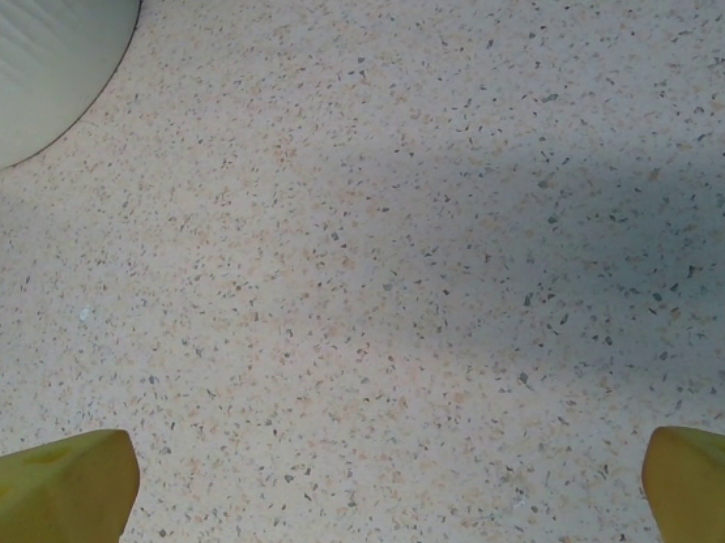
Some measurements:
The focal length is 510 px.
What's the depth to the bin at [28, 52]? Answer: 0.325 m
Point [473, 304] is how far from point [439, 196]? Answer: 0.055 m
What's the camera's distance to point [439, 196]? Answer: 0.238 m
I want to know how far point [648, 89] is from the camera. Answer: 0.214 m
